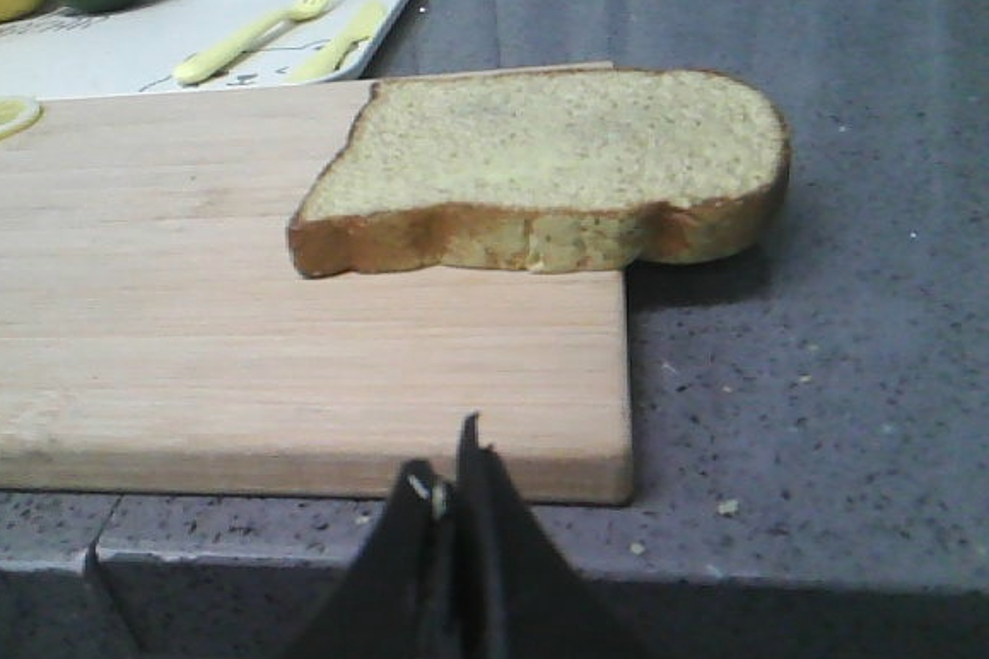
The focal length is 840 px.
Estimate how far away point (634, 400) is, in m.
0.21
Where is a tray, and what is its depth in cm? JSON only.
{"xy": [53, 55], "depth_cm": 53.8}
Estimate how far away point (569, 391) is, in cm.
19.3
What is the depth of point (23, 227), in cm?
30.2
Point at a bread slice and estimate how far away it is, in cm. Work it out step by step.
Location: (557, 169)
Endpoints: (322, 174), (788, 167)
Size in the image = √((788 − 322)² + (174 − 167)²) = 466 px
True size ≈ 13.8 cm
Distance from the camera = focal length × true size / size in the image = 840 × 13.8 / 466 = 24.9 cm
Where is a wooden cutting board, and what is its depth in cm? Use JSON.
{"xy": [110, 326], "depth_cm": 24.0}
